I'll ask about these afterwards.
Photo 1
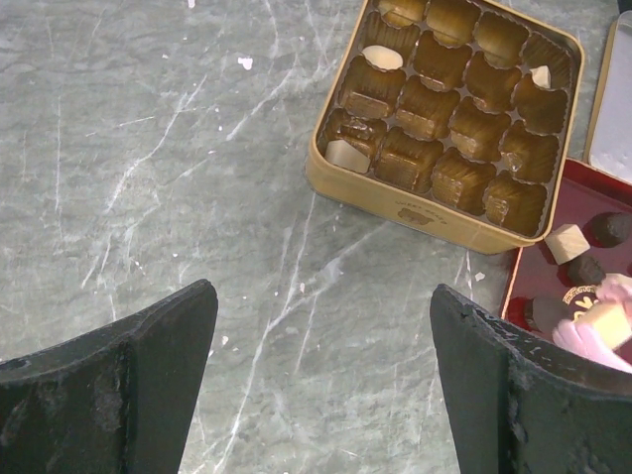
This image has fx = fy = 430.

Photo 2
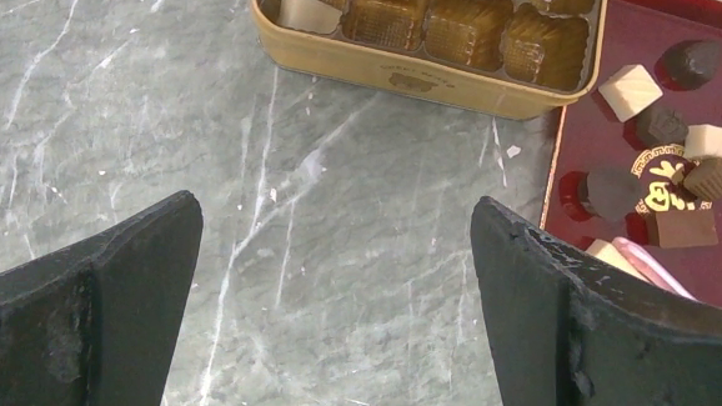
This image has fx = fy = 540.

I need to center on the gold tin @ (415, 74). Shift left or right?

Right.

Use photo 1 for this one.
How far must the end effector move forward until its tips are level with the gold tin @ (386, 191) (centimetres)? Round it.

Approx. 13 cm.

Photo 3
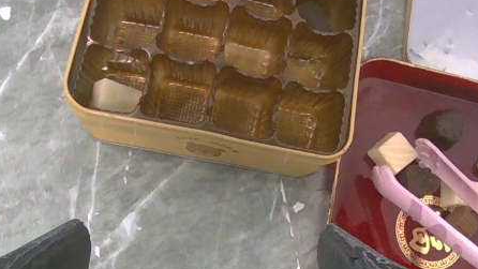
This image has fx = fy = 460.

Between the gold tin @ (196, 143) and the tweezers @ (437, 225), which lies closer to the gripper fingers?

The gold tin.

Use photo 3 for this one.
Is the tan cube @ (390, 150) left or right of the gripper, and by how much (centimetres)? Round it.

13 cm right.

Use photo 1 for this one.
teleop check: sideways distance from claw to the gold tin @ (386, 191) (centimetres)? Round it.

4 cm right.

